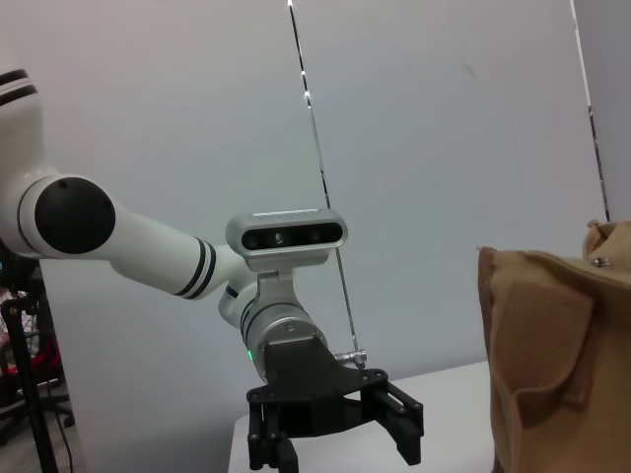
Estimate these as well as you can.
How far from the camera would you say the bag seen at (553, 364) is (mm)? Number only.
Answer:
313
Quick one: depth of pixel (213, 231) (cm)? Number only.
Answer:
88
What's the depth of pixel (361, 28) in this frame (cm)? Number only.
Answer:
87
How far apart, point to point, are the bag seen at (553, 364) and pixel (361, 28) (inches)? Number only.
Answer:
26
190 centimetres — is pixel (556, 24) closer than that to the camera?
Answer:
yes
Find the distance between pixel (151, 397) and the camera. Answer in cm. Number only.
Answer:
89
